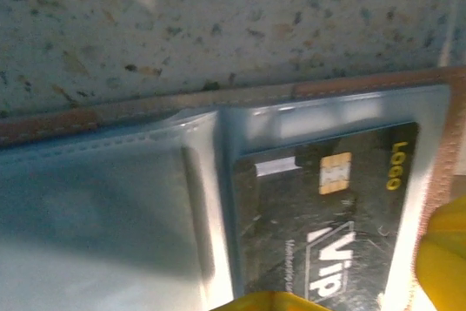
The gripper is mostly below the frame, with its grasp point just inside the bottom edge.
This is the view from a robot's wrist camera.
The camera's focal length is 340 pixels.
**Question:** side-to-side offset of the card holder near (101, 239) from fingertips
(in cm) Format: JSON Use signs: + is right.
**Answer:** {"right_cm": -3.6}

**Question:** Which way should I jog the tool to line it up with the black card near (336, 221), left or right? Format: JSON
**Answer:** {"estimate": "right"}

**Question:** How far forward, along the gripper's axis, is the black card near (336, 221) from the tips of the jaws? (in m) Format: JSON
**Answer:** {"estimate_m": 0.015}

